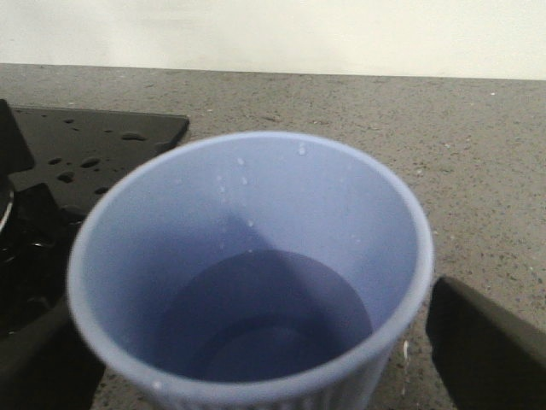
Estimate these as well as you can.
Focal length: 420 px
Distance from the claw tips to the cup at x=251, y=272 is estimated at 0.037 m.
